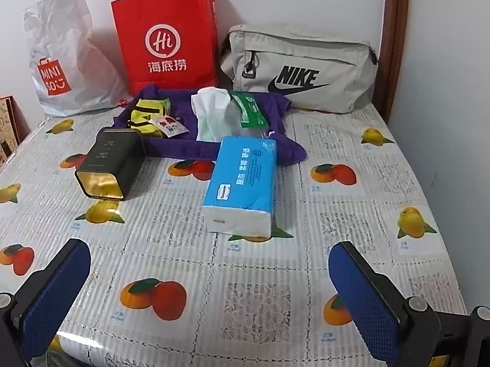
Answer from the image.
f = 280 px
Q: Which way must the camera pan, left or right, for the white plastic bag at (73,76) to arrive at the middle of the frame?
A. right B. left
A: B
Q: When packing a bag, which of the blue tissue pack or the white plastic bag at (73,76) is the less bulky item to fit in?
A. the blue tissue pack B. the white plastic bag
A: A
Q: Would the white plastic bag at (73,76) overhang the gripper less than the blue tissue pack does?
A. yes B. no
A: B
